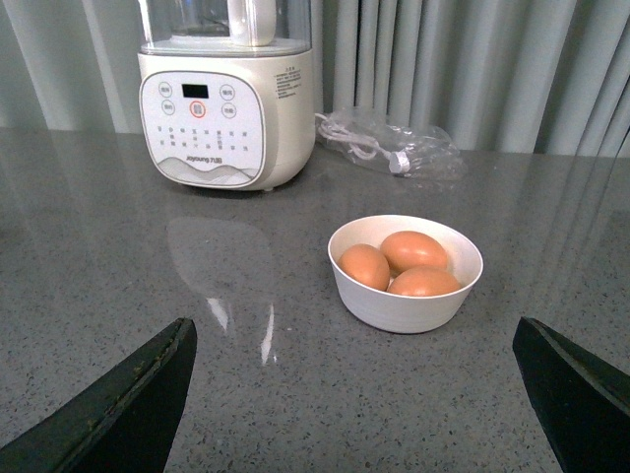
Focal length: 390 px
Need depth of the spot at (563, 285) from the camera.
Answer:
Seen from the camera, the spot at (563, 285) lies at a depth of 34.7 cm.
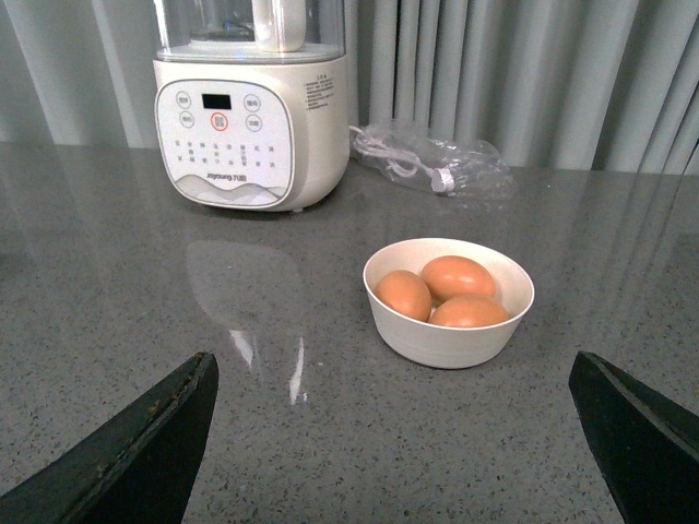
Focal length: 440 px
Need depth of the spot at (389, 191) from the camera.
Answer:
Seen from the camera, the spot at (389, 191) lies at a depth of 58.6 cm.
